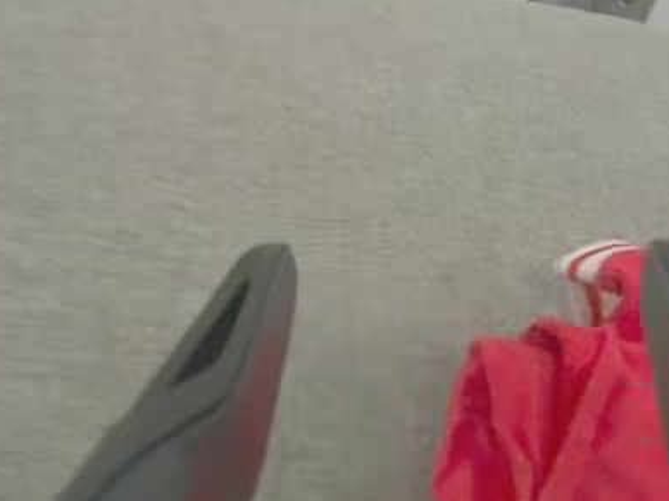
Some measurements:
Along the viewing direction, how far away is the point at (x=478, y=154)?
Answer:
11.5 inches
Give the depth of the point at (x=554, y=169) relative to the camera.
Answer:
11.6 inches
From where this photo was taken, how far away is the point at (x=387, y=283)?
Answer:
9.9 inches
